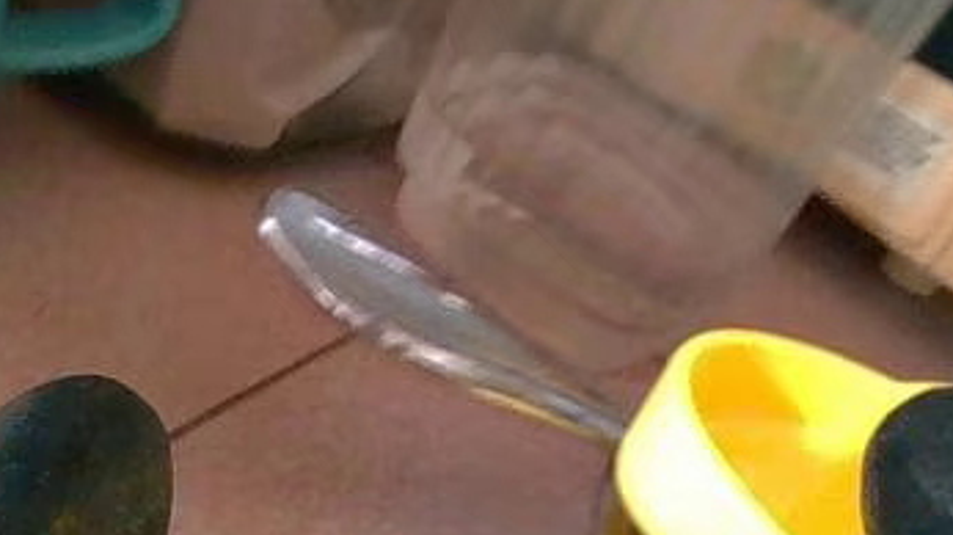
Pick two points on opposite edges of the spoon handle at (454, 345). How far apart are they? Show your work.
Actual size ≈ 8.4 cm
Edge pixels: (265, 213), (581, 434)
Size in pixels = √((581 - 265)² + (434 - 213)²) = 386 px
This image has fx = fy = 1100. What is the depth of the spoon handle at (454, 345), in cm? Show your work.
Distance = focal length × actual size / size in pixels = 1100 × 8.4 / 386 = 23.9 cm
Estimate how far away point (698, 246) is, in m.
0.24
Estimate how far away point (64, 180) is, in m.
0.22
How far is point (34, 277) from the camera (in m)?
0.20
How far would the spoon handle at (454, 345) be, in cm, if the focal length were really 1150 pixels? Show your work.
Distance = focal length × actual size / size in pixels = 1150 × 8.4 / 386 = 25.0 cm
